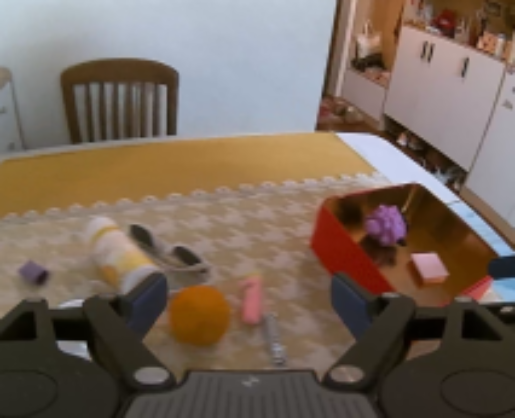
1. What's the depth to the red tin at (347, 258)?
33.2 cm
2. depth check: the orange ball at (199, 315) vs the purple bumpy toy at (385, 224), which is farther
the purple bumpy toy
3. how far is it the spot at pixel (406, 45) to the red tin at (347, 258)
249.2 cm
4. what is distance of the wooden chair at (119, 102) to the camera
107.6 cm
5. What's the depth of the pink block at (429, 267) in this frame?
36.1 cm
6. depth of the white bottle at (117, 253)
29.6 cm
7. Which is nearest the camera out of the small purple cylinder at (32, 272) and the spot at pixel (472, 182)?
the small purple cylinder at (32, 272)
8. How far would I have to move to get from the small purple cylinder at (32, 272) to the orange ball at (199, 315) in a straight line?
19.8 cm
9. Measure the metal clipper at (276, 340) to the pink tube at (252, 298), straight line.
4.7 cm
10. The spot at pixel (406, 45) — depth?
216.9 cm
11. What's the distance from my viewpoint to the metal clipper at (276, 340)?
29.1 cm
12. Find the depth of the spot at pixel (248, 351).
28.1 cm
